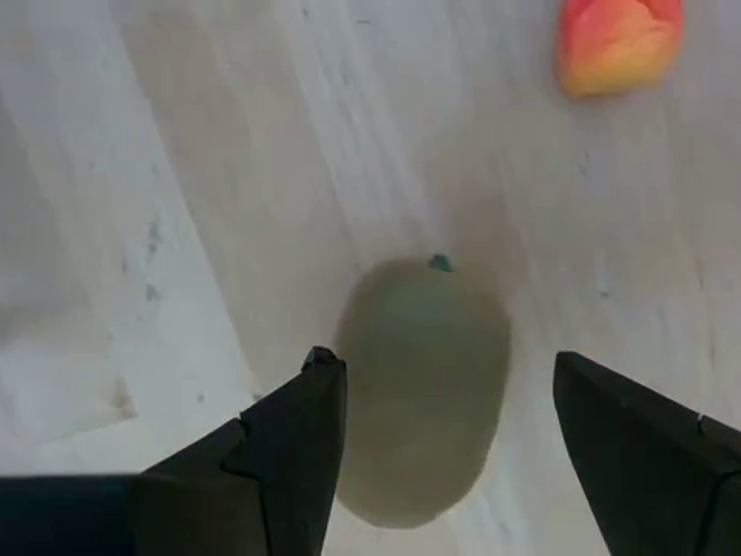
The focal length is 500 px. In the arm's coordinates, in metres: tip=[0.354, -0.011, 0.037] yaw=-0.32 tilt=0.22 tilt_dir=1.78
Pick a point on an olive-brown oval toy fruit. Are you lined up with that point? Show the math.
Olive-brown oval toy fruit: pixel (422, 385)
Going straight down, the gripper lands at: (451, 340)
Gap right in the picture ≈ -0.008 m
Gap up in the picture ≈ -0.011 m
Picture right, in the arm's axes = (cos(yaw), sin(yaw)) = (cos(-0.32), sin(-0.32)) = (0.949, -0.315)
Picture up, in the arm's axes = (-sin(yaw), cos(yaw)) = (0.315, 0.949)
Move = gap right × picture right + gap up × picture up = -0.008 × (0.949, -0.315) + (-0.011) × (0.315, 0.949) = (-0.011, -0.008) m
New position = tip + move = (0.354, -0.011) + (-0.011, -0.008) = (0.343, -0.019) m
Distance to move = √((-0.011)² + (-0.008)²) = 0.014 m
Lined up (within 0.02 m)? 0.014 < 0.02, so yes
